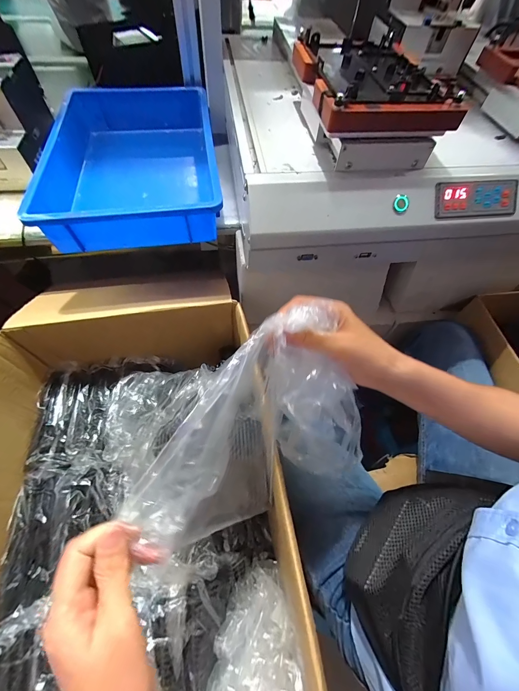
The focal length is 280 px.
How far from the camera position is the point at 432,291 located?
23.80 inches

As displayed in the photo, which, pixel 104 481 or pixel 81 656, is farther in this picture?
pixel 104 481

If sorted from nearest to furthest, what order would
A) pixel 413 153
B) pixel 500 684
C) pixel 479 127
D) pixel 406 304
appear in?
pixel 500 684
pixel 413 153
pixel 479 127
pixel 406 304

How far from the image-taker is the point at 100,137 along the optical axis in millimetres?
633

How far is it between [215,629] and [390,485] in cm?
37.6

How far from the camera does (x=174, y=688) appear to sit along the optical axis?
36.1 cm

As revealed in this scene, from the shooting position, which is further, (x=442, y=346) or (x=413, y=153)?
(x=442, y=346)

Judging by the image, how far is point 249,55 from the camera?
0.540m

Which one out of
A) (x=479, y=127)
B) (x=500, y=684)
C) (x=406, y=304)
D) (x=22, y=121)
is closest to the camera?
(x=500, y=684)

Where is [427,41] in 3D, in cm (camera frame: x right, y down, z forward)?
(26.0, -47.1, 43.0)

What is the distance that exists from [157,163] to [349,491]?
74.9 centimetres

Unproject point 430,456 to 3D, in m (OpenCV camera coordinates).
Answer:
(0.323, 0.210, 0.526)

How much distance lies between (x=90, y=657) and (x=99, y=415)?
0.424 metres

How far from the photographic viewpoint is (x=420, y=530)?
0.328m

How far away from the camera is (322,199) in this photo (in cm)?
34.6

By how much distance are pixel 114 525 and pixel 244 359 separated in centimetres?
16.7

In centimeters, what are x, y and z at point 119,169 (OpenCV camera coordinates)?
(-29.9, -37.7, 59.5)

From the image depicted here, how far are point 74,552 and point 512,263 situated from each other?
2.380ft

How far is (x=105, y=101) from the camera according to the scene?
23.13 inches

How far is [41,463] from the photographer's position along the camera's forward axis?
48.5 cm

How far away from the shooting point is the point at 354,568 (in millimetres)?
356

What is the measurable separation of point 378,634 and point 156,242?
610mm

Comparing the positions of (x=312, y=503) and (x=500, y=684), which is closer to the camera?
(x=500, y=684)
